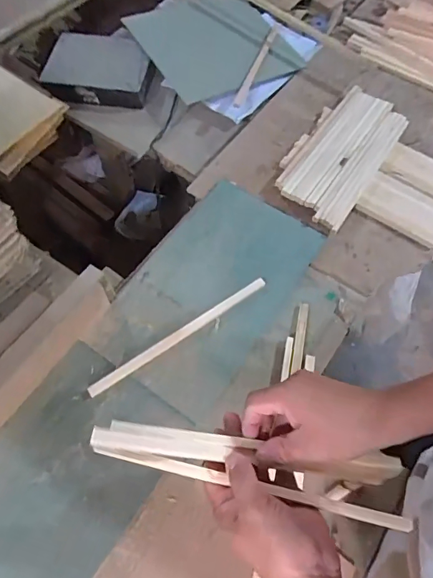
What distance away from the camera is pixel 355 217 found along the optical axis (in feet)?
2.394

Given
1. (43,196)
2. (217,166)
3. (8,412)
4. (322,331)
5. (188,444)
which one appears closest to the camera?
(188,444)

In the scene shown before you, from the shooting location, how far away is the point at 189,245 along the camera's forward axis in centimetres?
68.5

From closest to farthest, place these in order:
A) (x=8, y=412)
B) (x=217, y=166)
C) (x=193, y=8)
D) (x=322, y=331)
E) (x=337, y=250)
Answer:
(x=8, y=412) < (x=322, y=331) < (x=337, y=250) < (x=217, y=166) < (x=193, y=8)

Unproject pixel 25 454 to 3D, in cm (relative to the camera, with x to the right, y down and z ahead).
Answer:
(-24.3, 21.1, 54.9)

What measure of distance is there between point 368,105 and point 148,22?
59.4 centimetres

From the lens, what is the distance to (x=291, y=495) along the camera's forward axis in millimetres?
394

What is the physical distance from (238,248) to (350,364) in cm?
92.5

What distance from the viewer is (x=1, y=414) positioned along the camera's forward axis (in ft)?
1.865

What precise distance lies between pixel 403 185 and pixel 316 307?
292 millimetres

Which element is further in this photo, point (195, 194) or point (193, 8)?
point (193, 8)

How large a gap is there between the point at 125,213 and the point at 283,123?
0.670 metres

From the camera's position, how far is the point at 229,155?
2.608 ft

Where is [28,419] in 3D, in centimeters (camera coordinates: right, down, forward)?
(-25.3, 17.5, 57.9)

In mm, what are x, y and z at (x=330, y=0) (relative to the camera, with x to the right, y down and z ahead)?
(282, -714, 1066)

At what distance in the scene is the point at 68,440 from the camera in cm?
55.9

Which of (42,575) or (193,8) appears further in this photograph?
(193,8)

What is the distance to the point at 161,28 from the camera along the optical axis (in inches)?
41.37

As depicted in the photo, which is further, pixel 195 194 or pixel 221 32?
pixel 221 32

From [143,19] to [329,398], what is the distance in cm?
103.5

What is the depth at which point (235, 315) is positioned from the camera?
0.641 metres

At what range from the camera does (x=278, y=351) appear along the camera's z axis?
2.071ft

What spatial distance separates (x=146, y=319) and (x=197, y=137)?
42.7 cm
